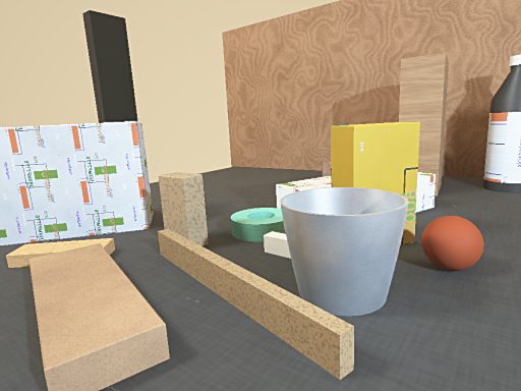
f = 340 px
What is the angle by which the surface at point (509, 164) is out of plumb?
~0°.

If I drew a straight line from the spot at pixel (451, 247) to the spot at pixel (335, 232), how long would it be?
~4.5 inches.

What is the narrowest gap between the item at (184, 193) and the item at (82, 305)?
~2.6 inches.

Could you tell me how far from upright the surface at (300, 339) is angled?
~0°.

